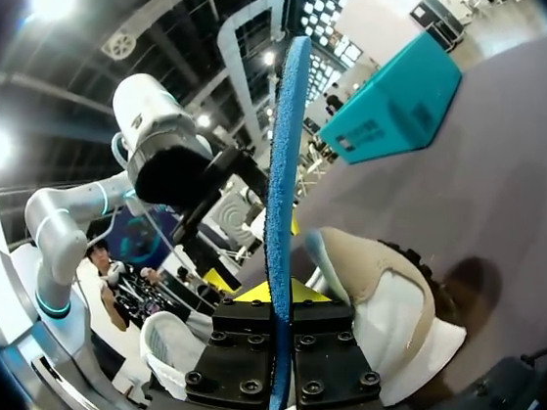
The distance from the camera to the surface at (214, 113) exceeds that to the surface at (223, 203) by 3.803 m.
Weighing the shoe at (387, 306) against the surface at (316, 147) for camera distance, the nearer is the shoe at (387, 306).
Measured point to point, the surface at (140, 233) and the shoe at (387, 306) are 2.012 m apart.
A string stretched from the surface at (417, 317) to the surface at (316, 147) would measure 4.742 m.
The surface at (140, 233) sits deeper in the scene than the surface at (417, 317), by 1.536 m.
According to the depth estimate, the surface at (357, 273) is 0.091 m from the camera.
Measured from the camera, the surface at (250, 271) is 0.700 m away.
